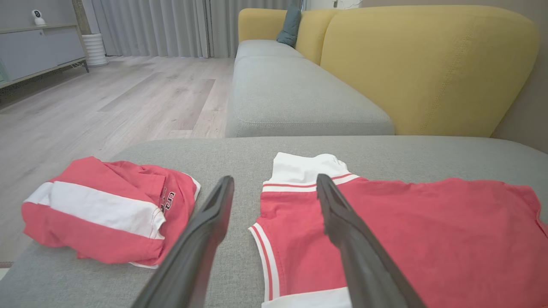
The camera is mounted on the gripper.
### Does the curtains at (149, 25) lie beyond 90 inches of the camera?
yes

